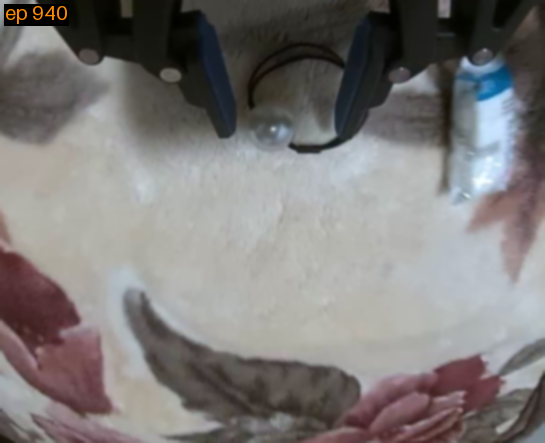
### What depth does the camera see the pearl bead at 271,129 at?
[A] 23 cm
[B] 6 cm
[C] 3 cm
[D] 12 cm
[D]

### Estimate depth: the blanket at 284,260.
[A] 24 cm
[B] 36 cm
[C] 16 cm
[C]

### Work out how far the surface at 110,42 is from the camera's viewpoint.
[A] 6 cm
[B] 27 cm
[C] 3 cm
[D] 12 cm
[A]

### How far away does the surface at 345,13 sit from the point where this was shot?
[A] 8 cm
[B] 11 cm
[B]

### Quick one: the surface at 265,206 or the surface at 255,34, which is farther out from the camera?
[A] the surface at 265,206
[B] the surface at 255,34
[A]

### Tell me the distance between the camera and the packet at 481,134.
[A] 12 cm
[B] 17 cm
[A]

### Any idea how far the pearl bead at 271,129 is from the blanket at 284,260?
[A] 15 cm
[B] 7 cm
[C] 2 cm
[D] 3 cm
[B]

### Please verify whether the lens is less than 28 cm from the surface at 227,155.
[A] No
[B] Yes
[B]

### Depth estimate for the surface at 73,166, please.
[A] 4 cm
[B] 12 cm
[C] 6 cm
[B]

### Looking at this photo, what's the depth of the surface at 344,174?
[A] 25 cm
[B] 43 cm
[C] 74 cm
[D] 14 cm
[D]

